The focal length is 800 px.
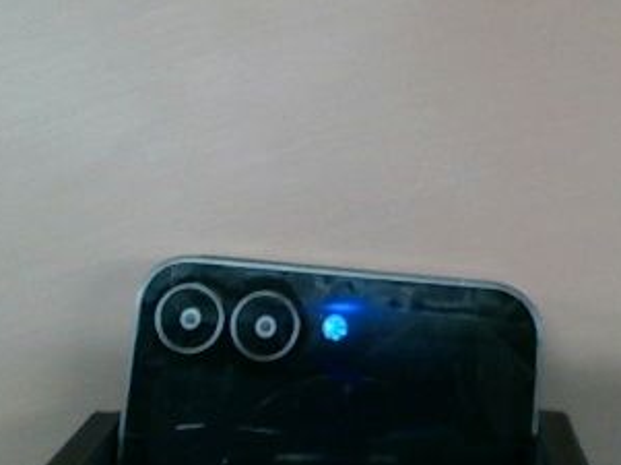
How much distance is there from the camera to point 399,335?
152 millimetres

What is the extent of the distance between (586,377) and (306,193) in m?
0.070

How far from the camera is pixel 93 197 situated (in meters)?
0.168

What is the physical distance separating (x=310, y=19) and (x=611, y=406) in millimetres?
104

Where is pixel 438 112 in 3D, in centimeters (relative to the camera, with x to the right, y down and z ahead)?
(2.8, -2.6, 16.9)

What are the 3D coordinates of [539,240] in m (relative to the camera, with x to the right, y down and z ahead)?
(0.049, 0.002, 0.168)

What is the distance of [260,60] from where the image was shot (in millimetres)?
169

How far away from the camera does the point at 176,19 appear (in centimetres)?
17.0

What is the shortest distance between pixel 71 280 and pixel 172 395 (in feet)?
0.114

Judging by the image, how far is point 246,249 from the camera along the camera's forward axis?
168mm

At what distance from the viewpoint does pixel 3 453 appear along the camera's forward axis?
0.547 ft

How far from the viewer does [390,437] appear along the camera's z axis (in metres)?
0.151

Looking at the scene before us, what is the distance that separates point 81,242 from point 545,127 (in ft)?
0.328

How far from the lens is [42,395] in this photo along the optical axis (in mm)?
167
